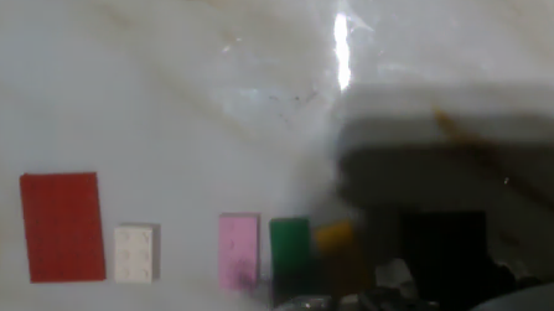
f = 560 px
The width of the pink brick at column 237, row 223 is 1.6 centimeters.
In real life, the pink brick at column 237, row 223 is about 3.3 centimeters long.
